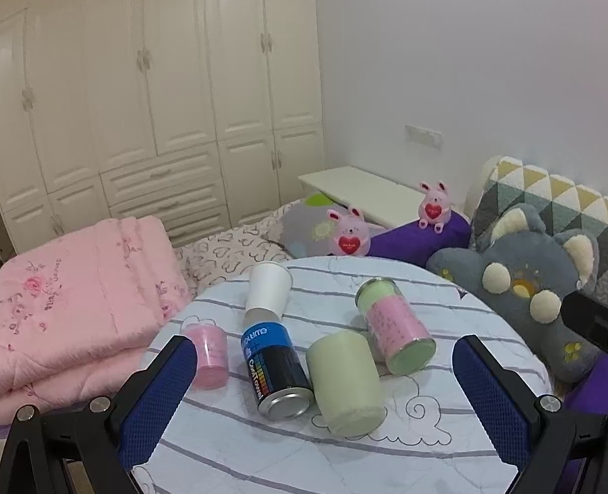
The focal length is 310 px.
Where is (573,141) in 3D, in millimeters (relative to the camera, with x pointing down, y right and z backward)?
(-378, 936, -729)

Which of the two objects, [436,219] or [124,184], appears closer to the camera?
[436,219]

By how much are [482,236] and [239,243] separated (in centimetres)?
114.7

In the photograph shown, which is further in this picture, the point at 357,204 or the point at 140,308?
the point at 357,204

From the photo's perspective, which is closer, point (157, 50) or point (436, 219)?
point (436, 219)

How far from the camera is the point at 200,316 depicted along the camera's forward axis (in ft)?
1.589

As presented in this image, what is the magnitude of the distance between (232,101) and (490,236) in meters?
1.680

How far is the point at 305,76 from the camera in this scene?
1.943 meters

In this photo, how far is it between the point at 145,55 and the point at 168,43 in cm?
16.0

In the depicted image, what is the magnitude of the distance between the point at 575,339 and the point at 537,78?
90.7 cm

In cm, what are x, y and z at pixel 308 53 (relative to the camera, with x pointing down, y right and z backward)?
(-135.7, 1.3, -187.1)

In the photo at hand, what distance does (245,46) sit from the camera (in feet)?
5.455

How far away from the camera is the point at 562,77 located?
67.0cm

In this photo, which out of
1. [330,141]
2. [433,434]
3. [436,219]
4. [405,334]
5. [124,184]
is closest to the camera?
[433,434]

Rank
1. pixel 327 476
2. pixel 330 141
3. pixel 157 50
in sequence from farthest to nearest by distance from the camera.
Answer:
pixel 330 141 > pixel 157 50 > pixel 327 476

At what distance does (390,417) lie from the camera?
30.7cm

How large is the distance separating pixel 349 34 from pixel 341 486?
6.748ft

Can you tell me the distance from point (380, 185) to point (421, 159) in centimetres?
29.0

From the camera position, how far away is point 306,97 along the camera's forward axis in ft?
6.627

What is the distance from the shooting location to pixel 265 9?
1592 mm

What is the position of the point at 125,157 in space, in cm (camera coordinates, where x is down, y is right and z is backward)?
(-54.7, -110.1, -162.1)

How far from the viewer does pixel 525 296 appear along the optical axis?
0.696m

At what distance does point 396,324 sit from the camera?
0.357 metres
